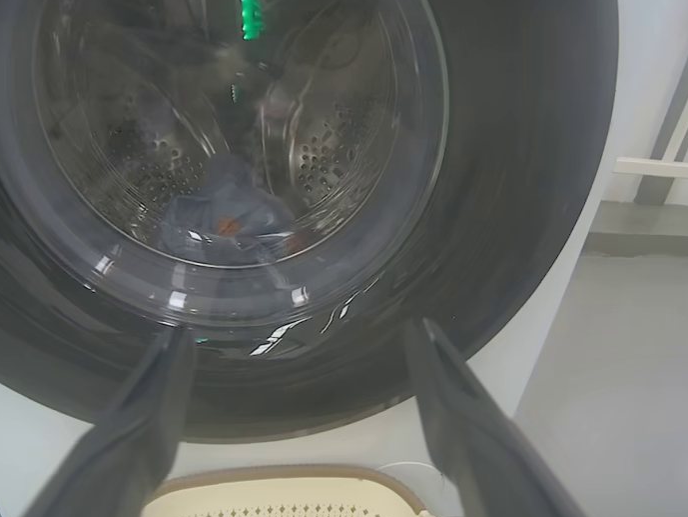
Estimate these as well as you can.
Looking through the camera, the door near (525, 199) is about 33.9 cm away.
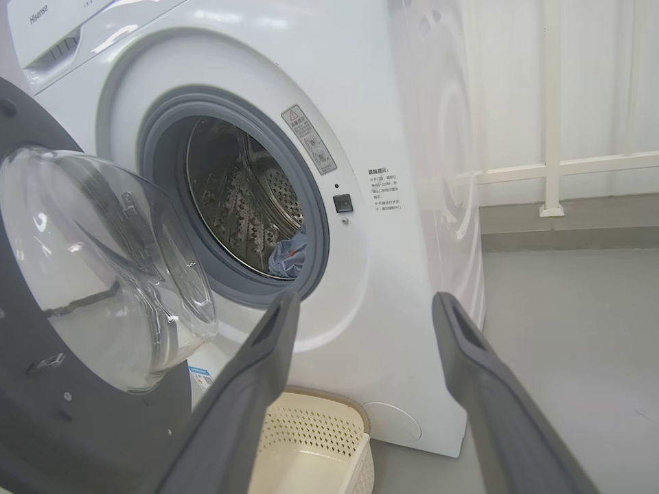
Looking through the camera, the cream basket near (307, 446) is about 63.8 cm away.
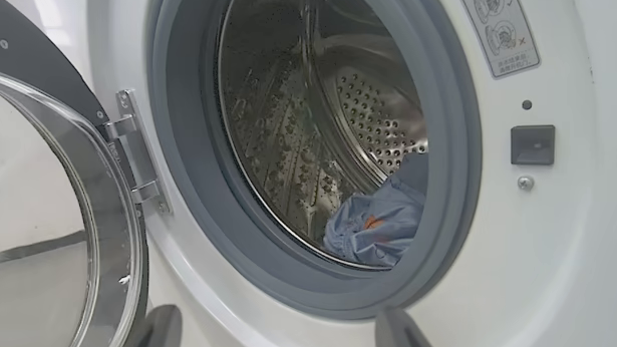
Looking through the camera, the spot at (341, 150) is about 88.0 cm away.
